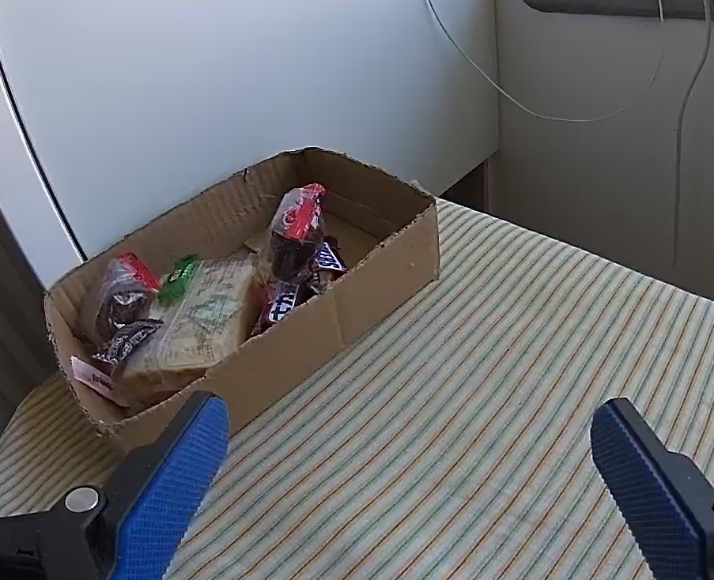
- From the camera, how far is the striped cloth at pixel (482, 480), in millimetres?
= 232
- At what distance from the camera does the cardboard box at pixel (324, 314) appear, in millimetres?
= 278
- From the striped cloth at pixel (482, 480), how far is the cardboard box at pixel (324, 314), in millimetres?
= 126
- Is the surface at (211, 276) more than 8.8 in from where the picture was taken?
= yes
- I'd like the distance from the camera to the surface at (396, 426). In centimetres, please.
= 26.7
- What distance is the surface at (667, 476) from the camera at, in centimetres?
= 7.0
